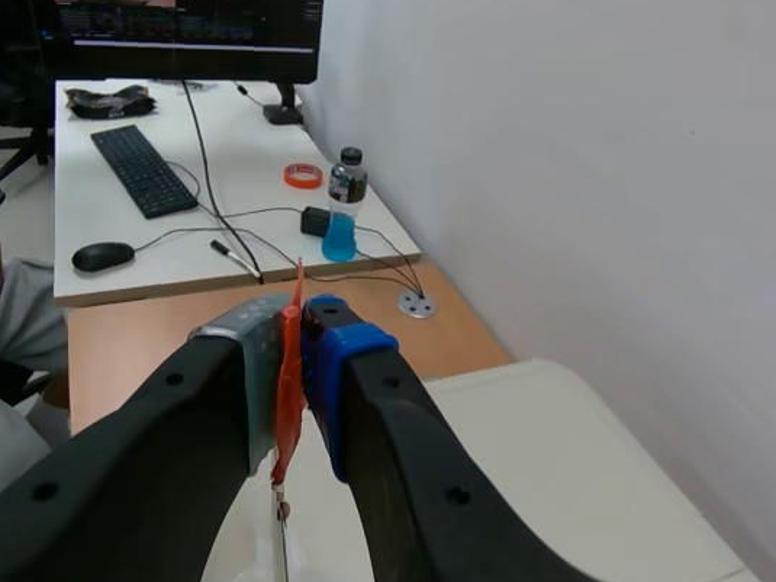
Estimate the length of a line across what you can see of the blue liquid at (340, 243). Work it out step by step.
Actual span ≈ 9.4 cm
Edges: (336, 260), (347, 215)
Span in pixels = √((347 - 336)² + (260 - 215)²) = 46 px
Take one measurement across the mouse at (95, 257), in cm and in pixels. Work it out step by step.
Actual span ≈ 10.3 cm
Edges: (73, 263), (132, 249)
Span in pixels = √((132 - 73)² + (263 - 249)²) = 61 px
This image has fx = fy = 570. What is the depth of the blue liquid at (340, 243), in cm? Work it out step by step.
Distance = focal length × actual span / span in pixels = 570 × 9.4 / 46 = 116.5 cm
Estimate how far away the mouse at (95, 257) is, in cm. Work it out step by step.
Distance = focal length × actual span / span in pixels = 570 × 10.3 / 61 = 96.2 cm
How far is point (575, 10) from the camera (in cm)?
75.3
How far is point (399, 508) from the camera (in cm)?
6.9
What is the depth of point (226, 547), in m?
0.454
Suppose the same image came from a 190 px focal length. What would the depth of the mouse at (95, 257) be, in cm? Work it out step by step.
Distance = focal length × actual span / span in pixels = 190 × 10.3 / 61 = 32.1 cm
